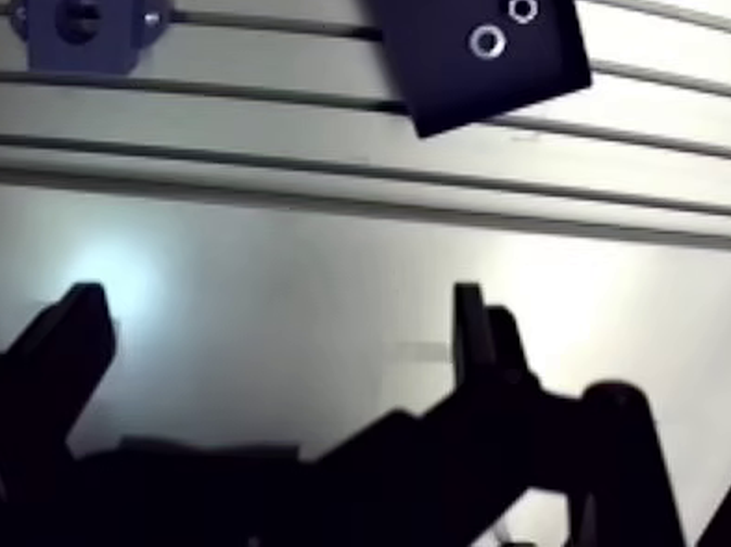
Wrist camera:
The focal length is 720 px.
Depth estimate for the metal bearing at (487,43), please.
18.5 inches.

